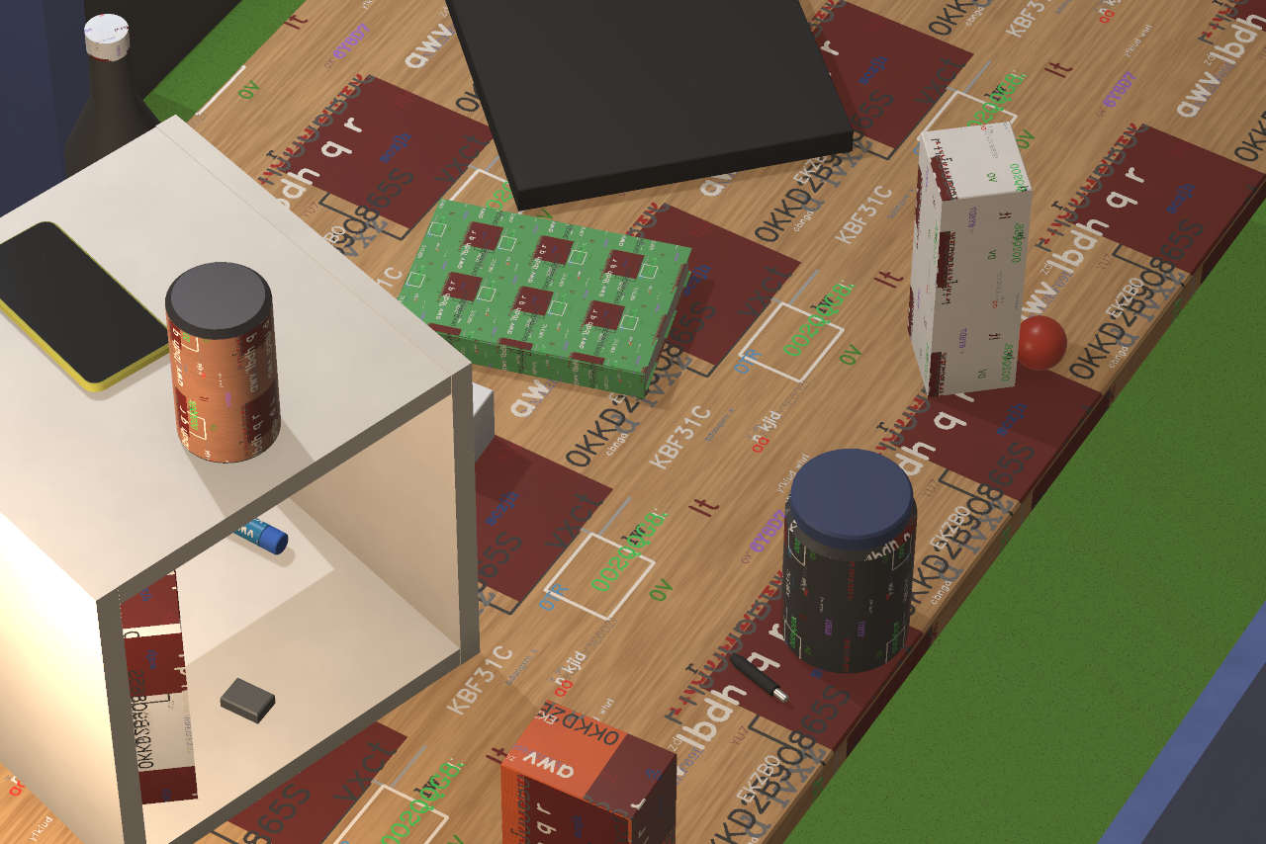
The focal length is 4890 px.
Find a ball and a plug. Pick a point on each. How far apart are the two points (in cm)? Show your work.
Ball: at (1040, 343), depth ≈ 350.9 cm
Plug: at (758, 677), depth ≈ 333.0 cm
Offset in the image plane ≈ 31.1 cm
Depth offset = 350.9 - 333.0 = 17.9 cm
Distance = √(offset in the image plane² + depth offset²) = √(31.1² + 17.9²) = 35.9 cm
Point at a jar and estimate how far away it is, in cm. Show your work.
Position in the image: (848, 561)
Opposite edges: (841, 672), (854, 449)
Span in the image = √((854 - 841)² + (672 - 449)²) = 223 px
Physical span ≈ 15.8 cm
Distance = focal length · physical span / span in the image = 4890 · 15.8 / 223 = 346.5 cm
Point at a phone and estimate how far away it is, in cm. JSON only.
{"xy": [76, 308], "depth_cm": 316.1}
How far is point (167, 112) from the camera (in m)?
5.029
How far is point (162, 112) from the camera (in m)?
5.029
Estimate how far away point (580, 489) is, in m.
3.457
